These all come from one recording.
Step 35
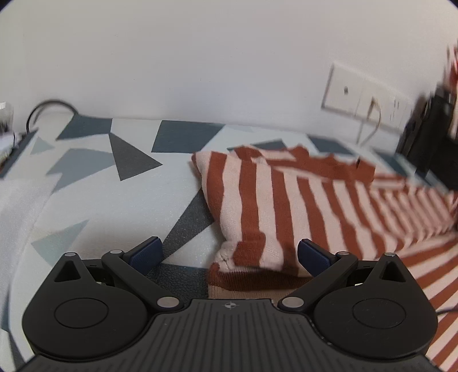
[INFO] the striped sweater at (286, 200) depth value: 0.197m.
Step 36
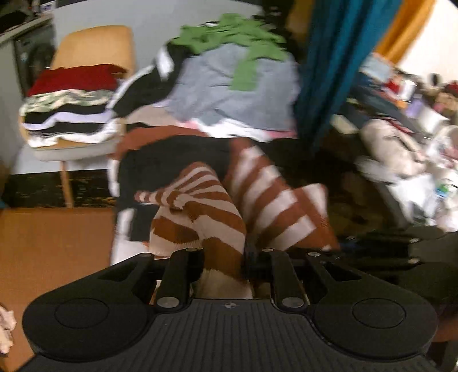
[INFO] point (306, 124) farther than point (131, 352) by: 0.576m.
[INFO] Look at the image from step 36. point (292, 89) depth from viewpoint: 0.552m.
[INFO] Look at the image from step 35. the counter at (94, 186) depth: 0.185m.
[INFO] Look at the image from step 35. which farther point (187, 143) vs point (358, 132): Point (358, 132).
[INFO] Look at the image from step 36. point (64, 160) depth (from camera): 0.641m.
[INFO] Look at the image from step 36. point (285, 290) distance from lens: 0.066m.
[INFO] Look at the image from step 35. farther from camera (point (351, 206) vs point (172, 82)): Point (172, 82).
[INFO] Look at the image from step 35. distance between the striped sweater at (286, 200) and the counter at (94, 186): 0.191m.
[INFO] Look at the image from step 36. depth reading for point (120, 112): 0.581m.
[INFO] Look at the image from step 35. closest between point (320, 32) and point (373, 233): Point (373, 233).
